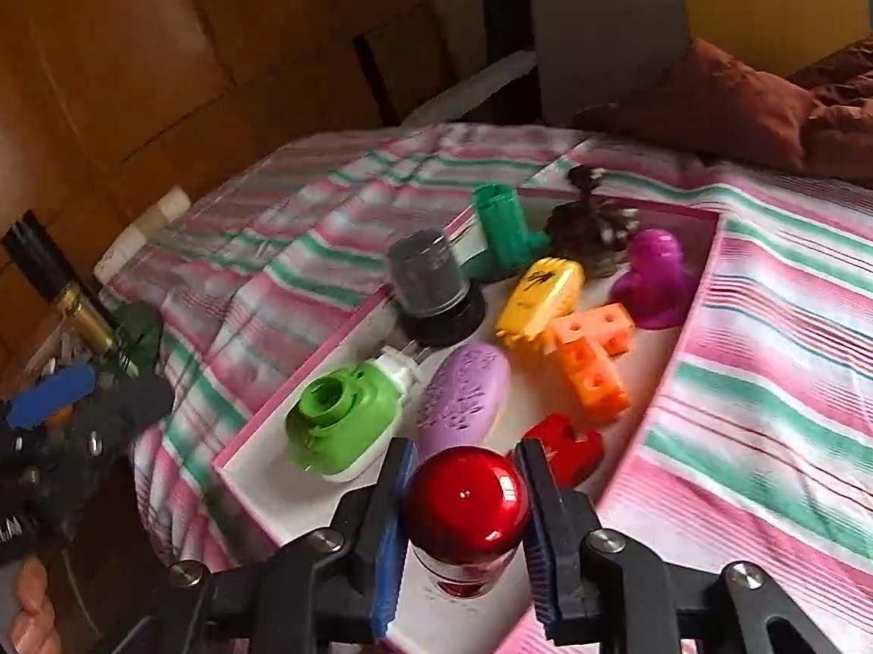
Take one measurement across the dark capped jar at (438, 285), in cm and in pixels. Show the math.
Physical size ≈ 4.8 cm
Edge pixels: (396, 307), (465, 273)
Apparent size = √((465 - 396)² + (307 - 273)²) = 77 px
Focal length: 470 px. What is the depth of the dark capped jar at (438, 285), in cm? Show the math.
Depth = focal length × physical size / apparent size = 470 × 4.8 / 77 = 29.3 cm
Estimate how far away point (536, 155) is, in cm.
47.0
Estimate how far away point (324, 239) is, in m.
0.471
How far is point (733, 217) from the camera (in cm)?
29.6
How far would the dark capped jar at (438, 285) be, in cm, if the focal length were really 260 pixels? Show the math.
Depth = focal length × physical size / apparent size = 260 × 4.8 / 77 = 16.2 cm
